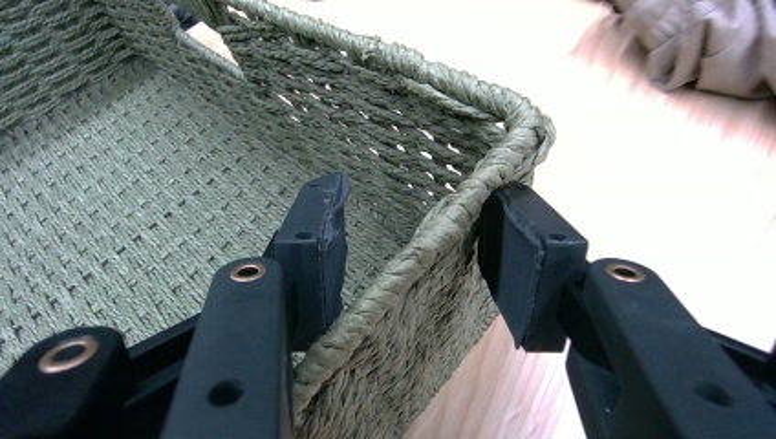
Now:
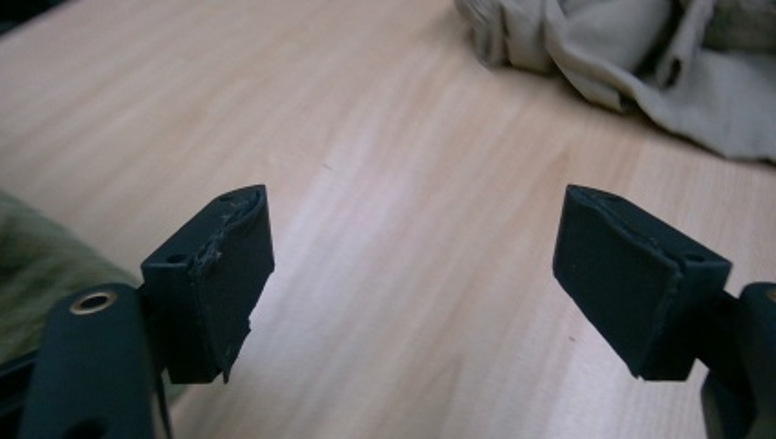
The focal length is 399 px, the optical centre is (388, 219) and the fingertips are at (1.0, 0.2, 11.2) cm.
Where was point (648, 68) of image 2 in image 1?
out of view
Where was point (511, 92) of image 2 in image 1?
[703, 119]
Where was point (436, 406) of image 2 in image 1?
out of view
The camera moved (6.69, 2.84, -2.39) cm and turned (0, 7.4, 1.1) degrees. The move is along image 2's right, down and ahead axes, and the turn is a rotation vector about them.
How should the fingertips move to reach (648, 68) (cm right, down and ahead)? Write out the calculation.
In image 1: out of view, so can't triangulate
Depth ~ 25.5 cm
Right of the camera ~ 16.9 cm
Down from the camera ~ -9.8 cm
From the fingertips = (right, down, depth) - fingertips = (16.9, -9.8, 25.5) - (1.0, 0.2, 11.2) = (15.9, -10.0, 14.3) cm
Would the fingertips close on that exact spot? no
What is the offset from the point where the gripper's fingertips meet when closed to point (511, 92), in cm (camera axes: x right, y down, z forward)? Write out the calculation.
In image 1: (703, 119)
Lens distortion: small
Corrected for the turn = (703, 119) rotated by (0, -7.4, -1.1) degrees = (625, 122)
Parallax in x = 625 - 511 = 114 px
Pixels from centre = 625 - 388 = 237 px
Depth = (focal length * move right - pixels from centre * move ahead) / parallax = (399 * 6.69 - 237 * (-2.39)) / 114 = (2669.31 - (-566.43)) / 114 = 3235.74 / 114 = 28.4 cm
Right of the camera ~ 8.8 cm
Down from the camera ~ -9.2 cm
From the fingertips = (right, down, depth) - fingertips = (8.8, -9.2, 28.4) - (1.0, 0.2, 11.2) = (7.8, -9.4, 17.2) cm
Would the fingertips close on that exact spot? no
